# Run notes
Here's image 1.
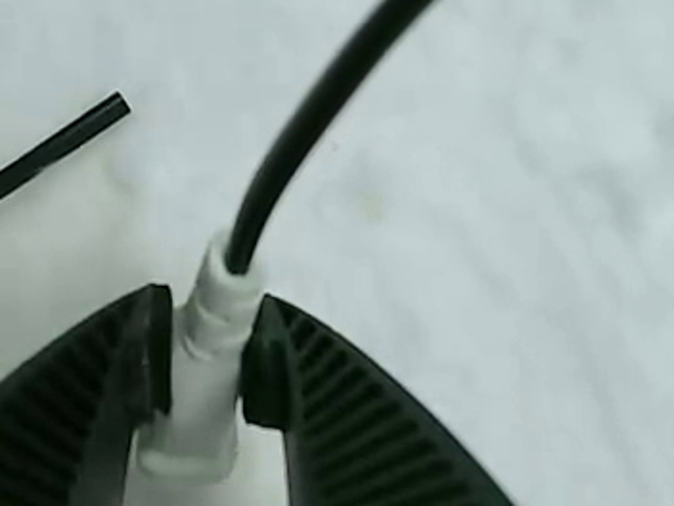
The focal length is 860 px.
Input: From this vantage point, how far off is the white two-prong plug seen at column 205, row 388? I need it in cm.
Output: Close to 13.2cm.
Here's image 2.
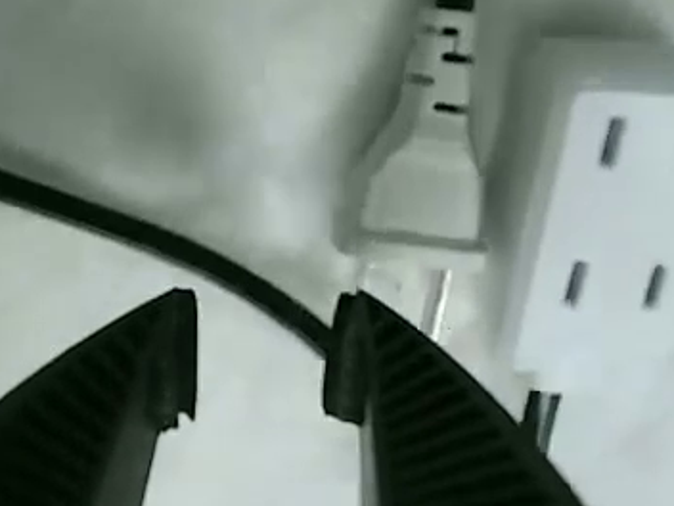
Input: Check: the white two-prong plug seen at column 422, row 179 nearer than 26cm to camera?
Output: Yes
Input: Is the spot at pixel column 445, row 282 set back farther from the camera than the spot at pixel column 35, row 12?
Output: Yes
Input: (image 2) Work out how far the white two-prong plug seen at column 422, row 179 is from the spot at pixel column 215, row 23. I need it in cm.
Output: Straight line: 4.2cm.
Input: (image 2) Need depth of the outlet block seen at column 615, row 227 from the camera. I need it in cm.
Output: I'd say 13.6cm.
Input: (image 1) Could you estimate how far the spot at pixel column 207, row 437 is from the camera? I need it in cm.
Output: 13.6cm, roughly.
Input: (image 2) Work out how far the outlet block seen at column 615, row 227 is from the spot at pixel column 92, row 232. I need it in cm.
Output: They're about 8.5cm apart.
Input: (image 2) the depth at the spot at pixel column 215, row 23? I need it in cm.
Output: I'd say 13.6cm.
